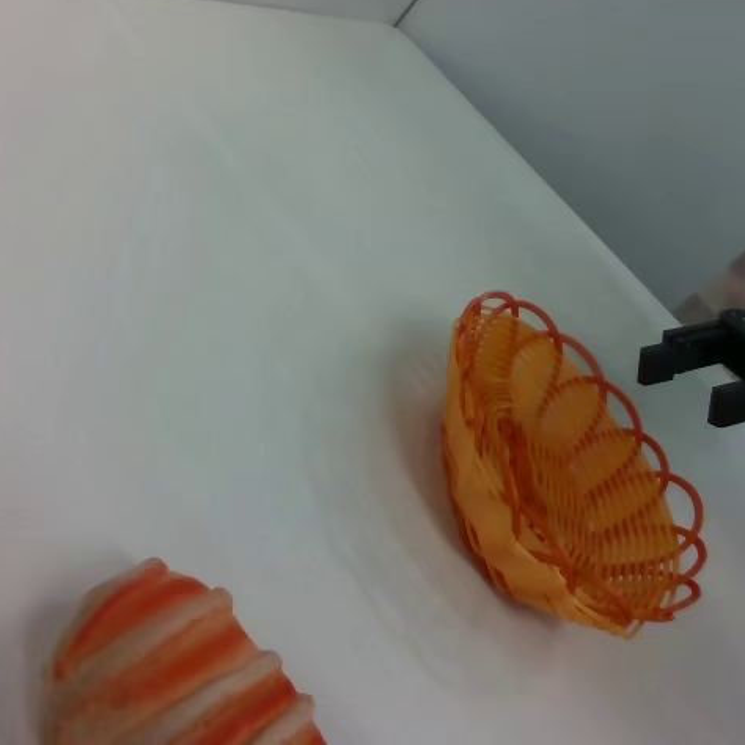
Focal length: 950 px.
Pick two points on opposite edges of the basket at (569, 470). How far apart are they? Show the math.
Real size ≈ 14.1 cm
Edges: (451, 345), (656, 622)
Apparent size = √((656 - 451)² + (622 - 345)²) = 345 px
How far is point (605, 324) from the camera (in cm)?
68.2
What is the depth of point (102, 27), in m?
0.489
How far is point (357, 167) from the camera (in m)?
0.583
